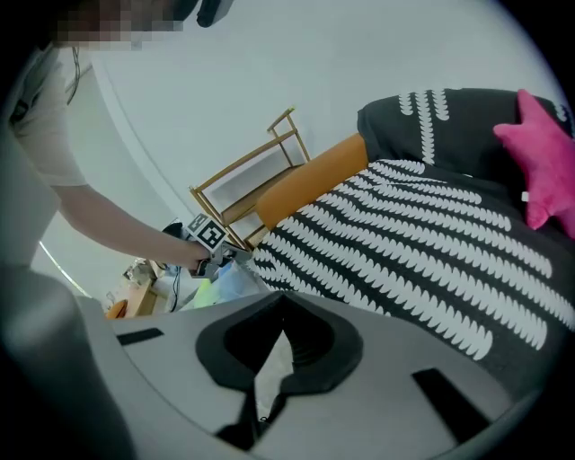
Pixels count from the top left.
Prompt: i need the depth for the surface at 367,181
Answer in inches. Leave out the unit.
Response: 16.3

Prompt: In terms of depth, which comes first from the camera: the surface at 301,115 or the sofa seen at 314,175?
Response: sofa seen at 314,175

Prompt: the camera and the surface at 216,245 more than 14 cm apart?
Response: Yes.

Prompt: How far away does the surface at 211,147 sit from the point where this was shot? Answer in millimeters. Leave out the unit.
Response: 805

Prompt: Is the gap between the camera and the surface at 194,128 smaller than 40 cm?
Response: No.

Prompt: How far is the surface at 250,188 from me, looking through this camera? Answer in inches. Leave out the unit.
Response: 40.1

